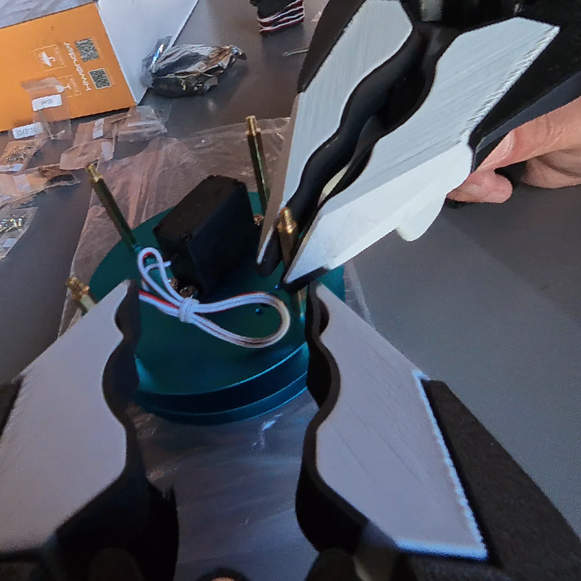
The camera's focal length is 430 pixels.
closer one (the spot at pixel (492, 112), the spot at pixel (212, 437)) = The spot at pixel (492, 112)
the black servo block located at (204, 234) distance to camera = 0.168 m
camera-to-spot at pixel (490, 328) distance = 0.208 m
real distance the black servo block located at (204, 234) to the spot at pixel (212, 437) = 0.088 m
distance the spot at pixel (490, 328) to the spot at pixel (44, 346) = 0.232 m
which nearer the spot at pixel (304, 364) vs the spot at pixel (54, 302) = The spot at pixel (304, 364)
